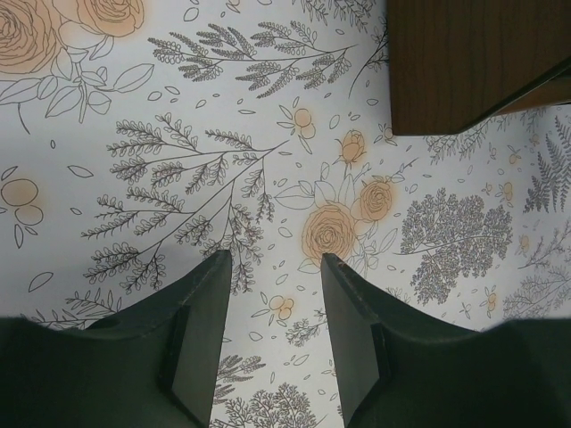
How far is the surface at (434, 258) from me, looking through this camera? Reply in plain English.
The surface at (434, 258) sits 26.1 cm from the camera.

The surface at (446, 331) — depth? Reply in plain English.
From the lens, the surface at (446, 331) is about 7.1 cm away.

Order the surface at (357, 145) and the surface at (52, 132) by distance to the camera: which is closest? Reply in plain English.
Looking at the surface at (357, 145) and the surface at (52, 132), what sits nearer the lens is the surface at (52, 132).

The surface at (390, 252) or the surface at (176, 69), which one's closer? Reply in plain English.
Of the surface at (176, 69) and the surface at (390, 252), the shallower in depth is the surface at (176, 69).

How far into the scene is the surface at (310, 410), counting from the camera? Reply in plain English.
The z-distance from the camera to the surface at (310, 410) is 23.0 cm.

